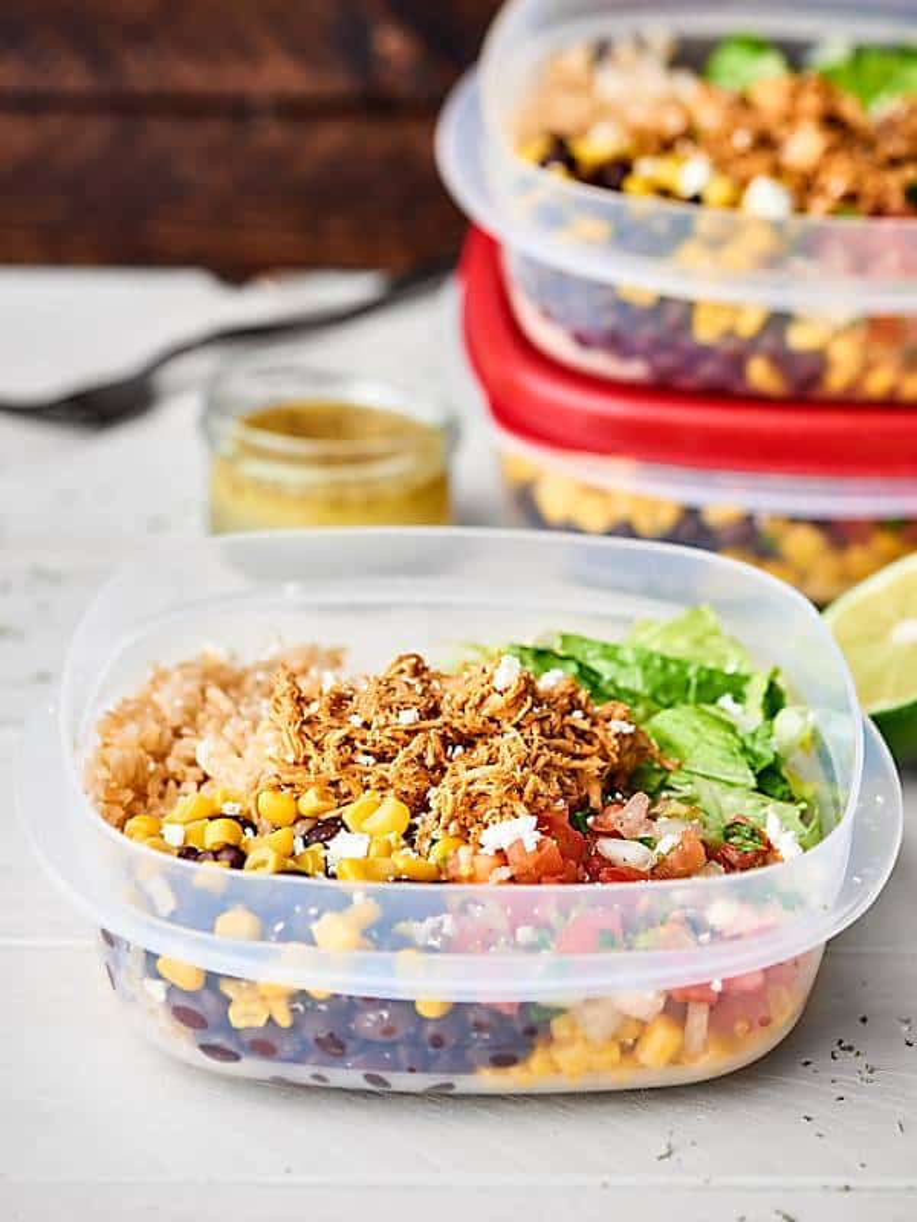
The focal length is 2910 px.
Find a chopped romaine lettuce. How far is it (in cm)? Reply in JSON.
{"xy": [653, 672], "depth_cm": 64.4}
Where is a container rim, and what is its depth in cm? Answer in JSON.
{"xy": [454, 533], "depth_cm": 67.0}
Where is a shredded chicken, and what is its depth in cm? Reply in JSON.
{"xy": [451, 743], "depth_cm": 59.0}
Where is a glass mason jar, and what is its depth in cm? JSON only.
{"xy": [323, 448], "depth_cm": 75.2}
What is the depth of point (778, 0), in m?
0.854
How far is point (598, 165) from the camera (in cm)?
74.6
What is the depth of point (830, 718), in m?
0.630
